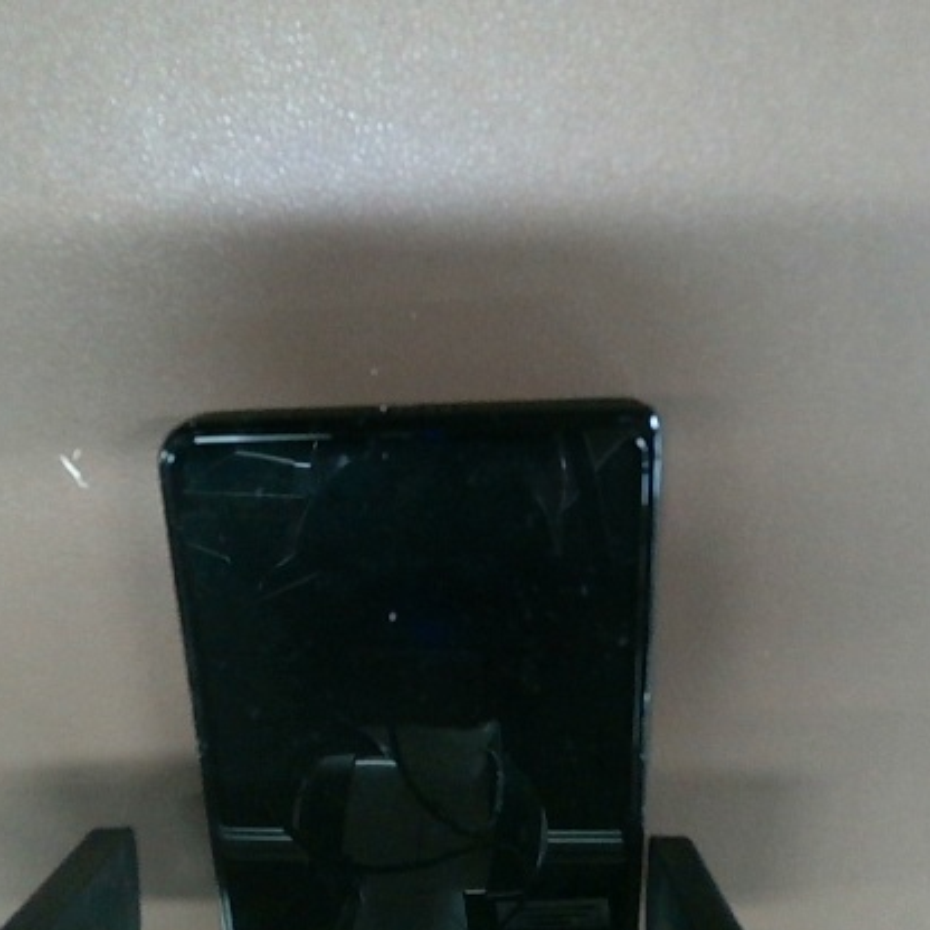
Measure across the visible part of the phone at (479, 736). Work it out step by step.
Actual span ≈ 6.7 cm
Opposite edges: (197, 736), (642, 736)
Span in pixels = 642 − 197 = 445 px
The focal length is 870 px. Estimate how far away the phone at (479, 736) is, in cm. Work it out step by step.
Distance from the camera = focal length × actual span / span in pixels = 870 × 6.7 / 445 = 13.1 cm
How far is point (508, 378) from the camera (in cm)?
13.0
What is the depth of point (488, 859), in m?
0.135
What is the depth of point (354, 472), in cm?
11.9
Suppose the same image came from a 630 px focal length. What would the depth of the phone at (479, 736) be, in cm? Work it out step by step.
Distance from the camera = focal length × actual span / span in pixels = 630 × 6.7 / 445 = 9.5 cm
